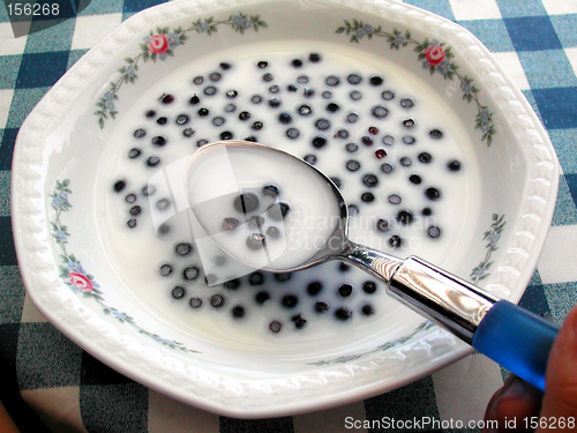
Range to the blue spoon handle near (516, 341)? 20.3 cm
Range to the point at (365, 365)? 23.4 cm
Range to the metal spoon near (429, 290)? 22.6 cm
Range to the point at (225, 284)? 27.7 cm
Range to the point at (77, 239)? 28.2 cm
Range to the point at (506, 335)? 20.5 cm
